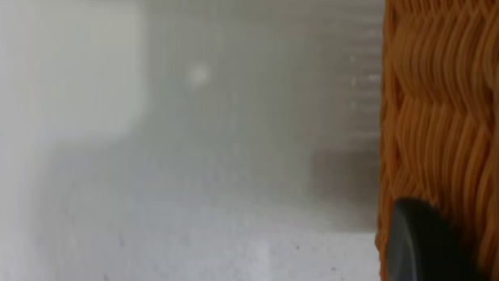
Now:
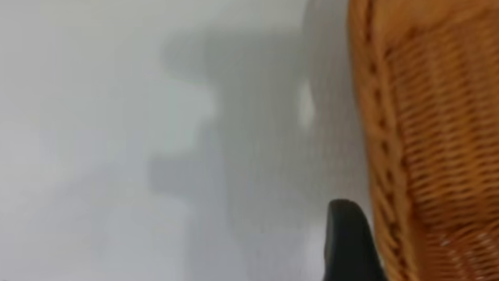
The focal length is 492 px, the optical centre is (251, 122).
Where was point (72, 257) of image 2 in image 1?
out of view
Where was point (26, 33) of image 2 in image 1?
out of view
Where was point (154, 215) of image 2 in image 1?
out of view
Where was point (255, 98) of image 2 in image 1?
[177, 4]
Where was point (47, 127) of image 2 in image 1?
out of view
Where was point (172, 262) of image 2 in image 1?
out of view
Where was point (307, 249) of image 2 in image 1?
[188, 268]
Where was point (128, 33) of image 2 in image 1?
out of view
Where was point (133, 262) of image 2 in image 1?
out of view
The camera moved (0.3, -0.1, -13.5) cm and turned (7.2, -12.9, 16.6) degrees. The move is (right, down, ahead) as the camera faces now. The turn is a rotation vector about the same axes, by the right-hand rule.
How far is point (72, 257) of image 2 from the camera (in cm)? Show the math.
Same point in image 1: out of view, so can't triangulate
Depth by eye ≈ 32.7 cm
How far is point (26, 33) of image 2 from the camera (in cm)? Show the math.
Same point in image 1: out of view, so can't triangulate
Depth by eye ≈ 31.5 cm
